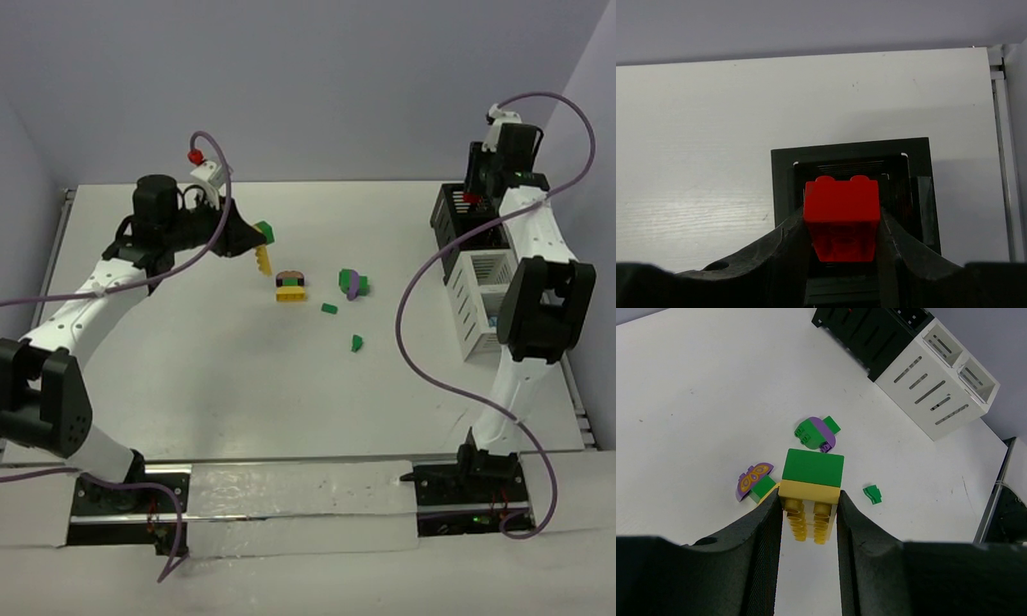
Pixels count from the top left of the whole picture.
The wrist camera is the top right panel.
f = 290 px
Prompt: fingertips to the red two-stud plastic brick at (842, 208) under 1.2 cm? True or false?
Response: False

